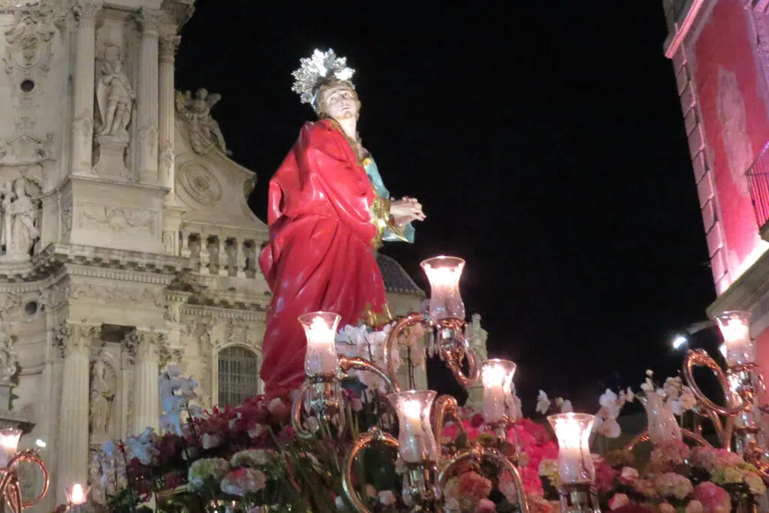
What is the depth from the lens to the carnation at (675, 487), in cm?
555.1
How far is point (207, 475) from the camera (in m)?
5.410
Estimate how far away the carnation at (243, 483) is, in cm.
519.1
